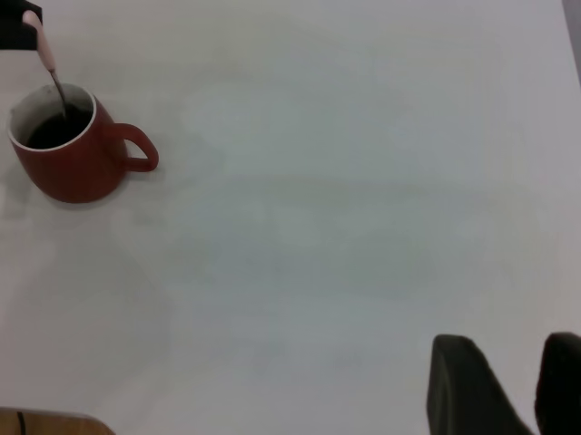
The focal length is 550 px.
Query: Please tell me the depth of the red cup near (67, 168) as seen from the camera. In millimetres, please. Digits only.
Result: 518
Query: Find the true width of the red cup near (67, 168). In millimetres, please. Digits only.
Result: 93
